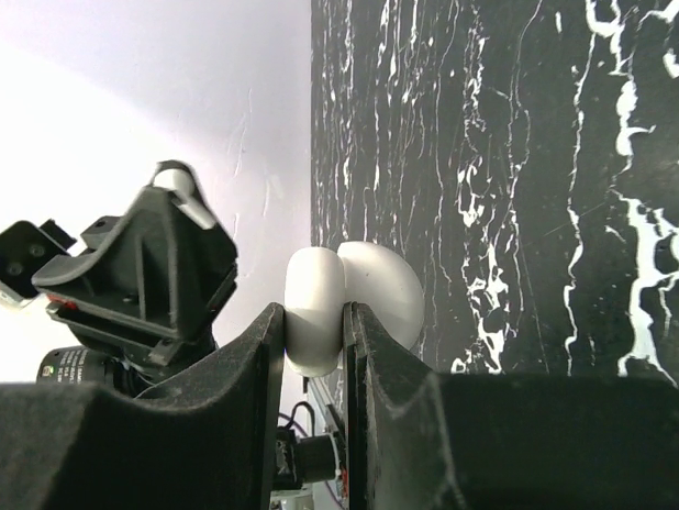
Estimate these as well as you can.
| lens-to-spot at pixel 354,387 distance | 10.3 centimeters |
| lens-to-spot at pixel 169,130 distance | 77.6 centimeters |
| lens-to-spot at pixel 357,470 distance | 9.6 centimeters |
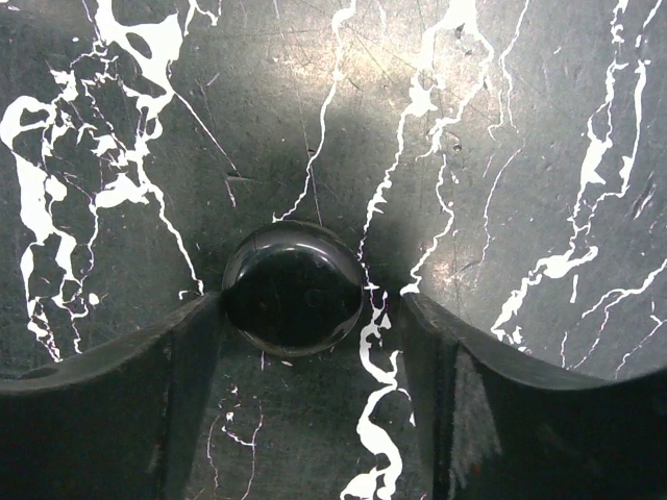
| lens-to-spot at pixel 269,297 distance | 13.6 centimeters |
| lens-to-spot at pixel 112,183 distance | 14.5 centimeters |
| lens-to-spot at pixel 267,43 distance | 13.2 centimeters |
